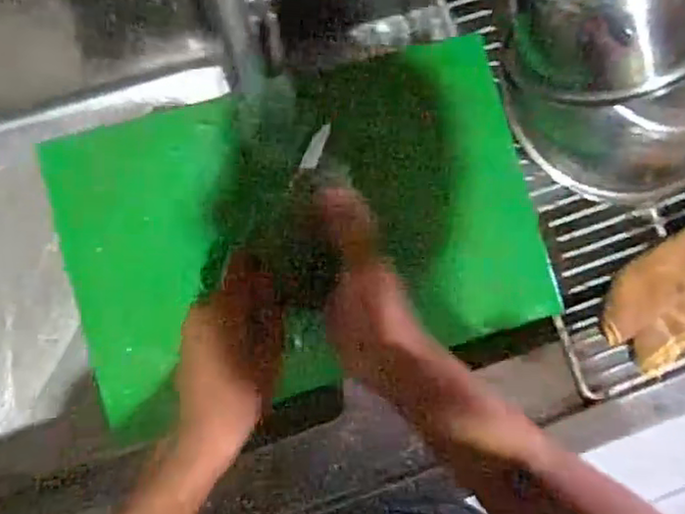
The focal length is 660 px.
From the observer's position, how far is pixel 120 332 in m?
0.66

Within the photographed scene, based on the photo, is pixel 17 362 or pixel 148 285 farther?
pixel 17 362

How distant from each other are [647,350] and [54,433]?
2.482 ft

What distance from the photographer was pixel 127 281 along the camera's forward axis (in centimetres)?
66.3

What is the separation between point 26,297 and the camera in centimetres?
95.2

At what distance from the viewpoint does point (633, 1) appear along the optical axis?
0.54 metres

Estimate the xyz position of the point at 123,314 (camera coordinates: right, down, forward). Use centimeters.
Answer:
(-21.2, 5.6, 66.1)

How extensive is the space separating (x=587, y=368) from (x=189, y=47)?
1.922 feet

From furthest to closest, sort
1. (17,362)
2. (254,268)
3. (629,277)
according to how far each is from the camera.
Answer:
1. (17,362)
2. (629,277)
3. (254,268)

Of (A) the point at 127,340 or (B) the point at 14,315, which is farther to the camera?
(B) the point at 14,315

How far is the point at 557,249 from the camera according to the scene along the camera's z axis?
673mm

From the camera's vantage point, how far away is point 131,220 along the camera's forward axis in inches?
26.04

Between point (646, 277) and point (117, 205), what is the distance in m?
0.52

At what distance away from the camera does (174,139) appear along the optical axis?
0.66 m

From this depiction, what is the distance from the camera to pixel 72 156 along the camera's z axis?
2.092 ft

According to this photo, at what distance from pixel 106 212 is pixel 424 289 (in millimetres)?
320

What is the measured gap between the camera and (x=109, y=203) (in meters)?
0.65

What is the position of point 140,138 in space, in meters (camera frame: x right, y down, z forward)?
(-0.194, -0.114, 0.654)

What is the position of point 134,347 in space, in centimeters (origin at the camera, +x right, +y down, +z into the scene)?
(-20.2, 8.8, 66.2)

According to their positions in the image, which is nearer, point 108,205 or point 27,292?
point 108,205

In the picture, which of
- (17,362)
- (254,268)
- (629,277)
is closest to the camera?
(254,268)

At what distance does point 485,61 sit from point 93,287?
0.45m

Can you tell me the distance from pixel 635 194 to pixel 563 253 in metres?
0.09
